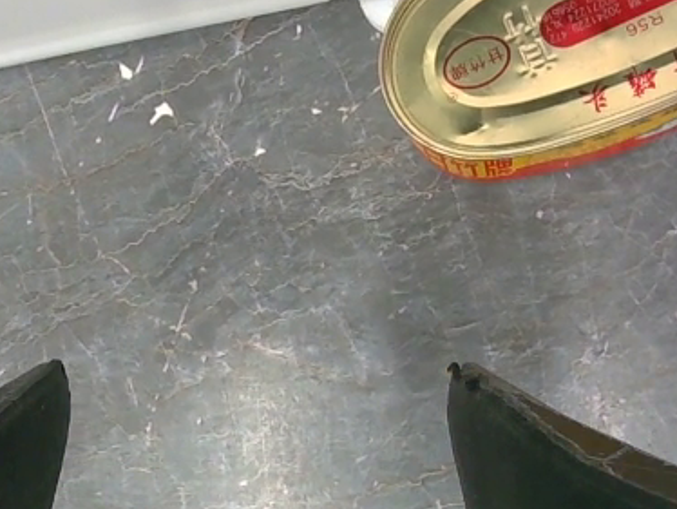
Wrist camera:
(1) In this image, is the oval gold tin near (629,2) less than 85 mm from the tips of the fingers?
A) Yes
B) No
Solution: B)
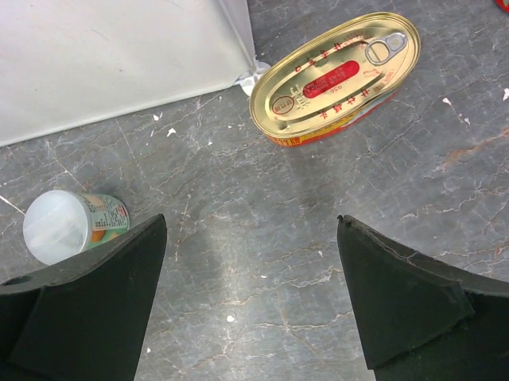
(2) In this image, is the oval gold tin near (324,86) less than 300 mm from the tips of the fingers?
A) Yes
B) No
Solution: A)
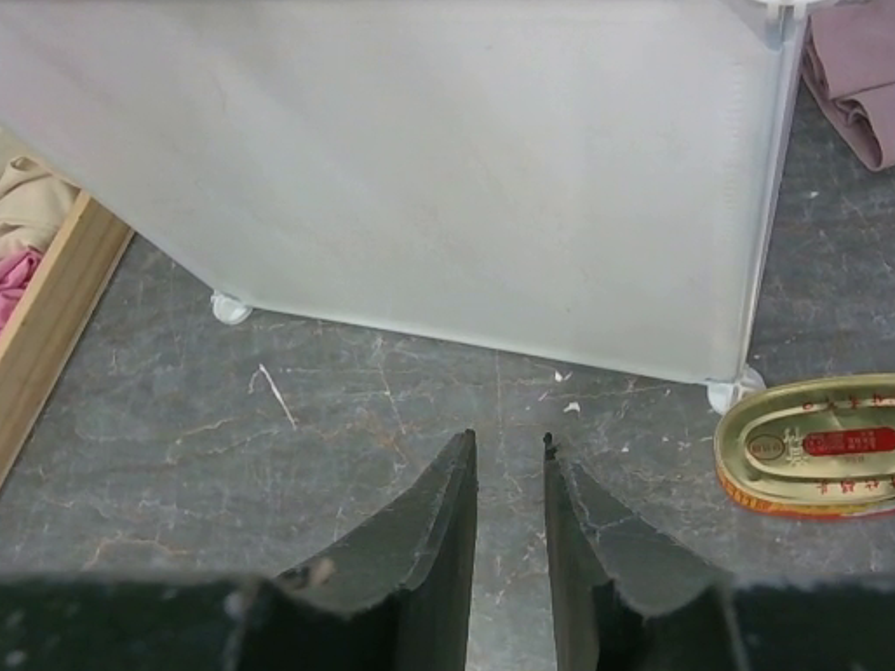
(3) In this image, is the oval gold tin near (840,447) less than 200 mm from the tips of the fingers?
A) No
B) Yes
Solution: A)
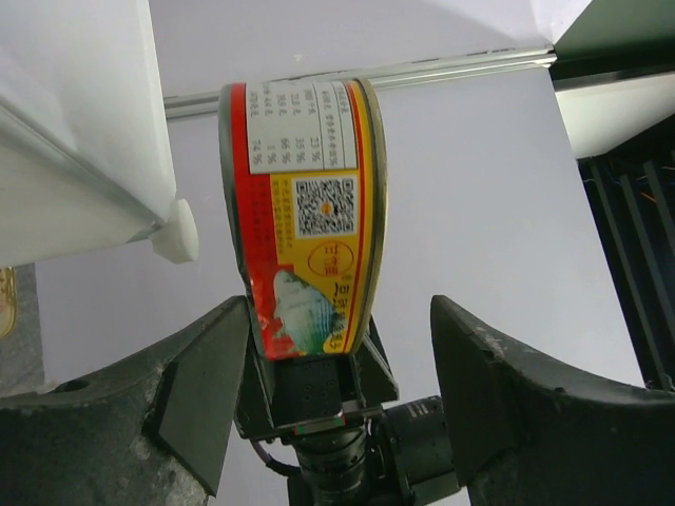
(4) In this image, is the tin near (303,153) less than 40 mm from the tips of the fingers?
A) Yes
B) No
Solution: B)
